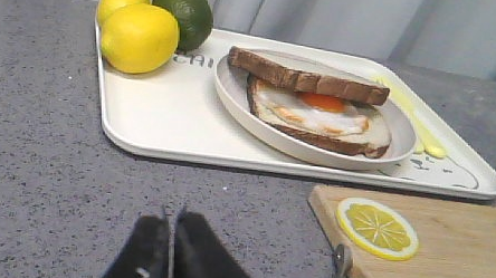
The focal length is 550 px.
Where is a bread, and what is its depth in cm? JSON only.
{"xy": [288, 72], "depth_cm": 46.7}
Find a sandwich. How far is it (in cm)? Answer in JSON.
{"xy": [323, 105], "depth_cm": 50.8}
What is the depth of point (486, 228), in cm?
43.5
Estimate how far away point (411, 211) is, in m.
0.43
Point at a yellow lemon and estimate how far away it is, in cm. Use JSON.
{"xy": [140, 35], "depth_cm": 49.7}
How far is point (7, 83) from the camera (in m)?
0.46
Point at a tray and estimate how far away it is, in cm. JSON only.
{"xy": [164, 113], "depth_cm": 48.6}
